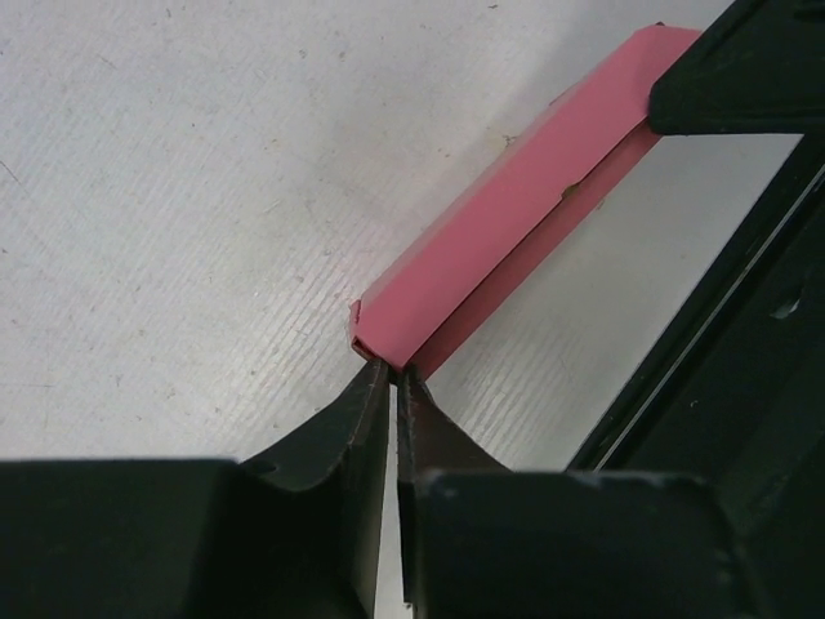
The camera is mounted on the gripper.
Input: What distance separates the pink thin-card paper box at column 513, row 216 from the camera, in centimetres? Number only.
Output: 14.1
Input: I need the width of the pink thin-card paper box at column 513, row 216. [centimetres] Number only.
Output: 3.0
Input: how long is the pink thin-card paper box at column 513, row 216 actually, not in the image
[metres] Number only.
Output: 0.124
